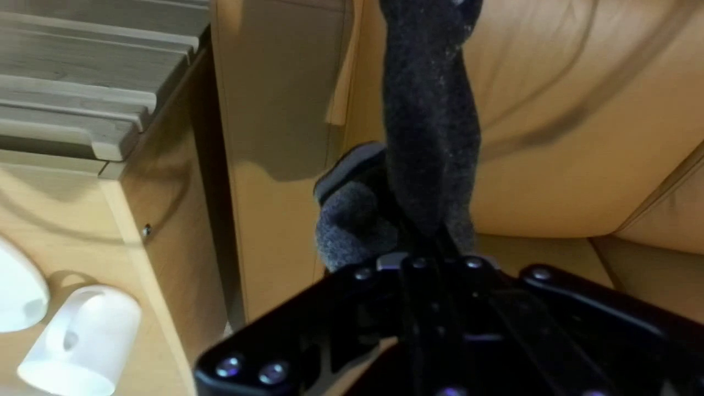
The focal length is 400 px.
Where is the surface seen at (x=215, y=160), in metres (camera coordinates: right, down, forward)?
(-0.206, -0.059, 0.605)

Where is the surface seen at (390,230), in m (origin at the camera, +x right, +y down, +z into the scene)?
(0.015, 0.013, 0.169)

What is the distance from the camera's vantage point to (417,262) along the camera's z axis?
0.127 metres

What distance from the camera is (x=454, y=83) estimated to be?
13.9 cm

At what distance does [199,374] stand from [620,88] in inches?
25.53

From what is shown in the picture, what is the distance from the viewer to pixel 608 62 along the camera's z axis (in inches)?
20.90

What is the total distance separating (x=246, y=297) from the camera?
55.0 centimetres

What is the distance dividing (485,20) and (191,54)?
1.175ft

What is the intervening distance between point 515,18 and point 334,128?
30.4 centimetres

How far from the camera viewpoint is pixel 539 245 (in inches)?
31.54

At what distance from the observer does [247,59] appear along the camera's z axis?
0.312 metres

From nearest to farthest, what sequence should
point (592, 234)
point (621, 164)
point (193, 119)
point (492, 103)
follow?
point (193, 119), point (492, 103), point (621, 164), point (592, 234)

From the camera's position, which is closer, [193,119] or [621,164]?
[193,119]

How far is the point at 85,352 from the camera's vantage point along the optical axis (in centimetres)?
40.7

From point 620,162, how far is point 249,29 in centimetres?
62.6

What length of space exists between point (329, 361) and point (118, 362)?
1.440 ft

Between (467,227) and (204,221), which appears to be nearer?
(467,227)

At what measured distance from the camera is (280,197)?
1.359 feet

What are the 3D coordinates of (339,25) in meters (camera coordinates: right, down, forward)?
(-0.010, -0.128, 0.296)

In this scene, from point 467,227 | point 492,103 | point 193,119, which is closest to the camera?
point 467,227

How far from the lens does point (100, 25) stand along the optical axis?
1.583 ft

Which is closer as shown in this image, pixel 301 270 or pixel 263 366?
pixel 263 366

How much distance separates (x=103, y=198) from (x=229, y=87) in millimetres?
157
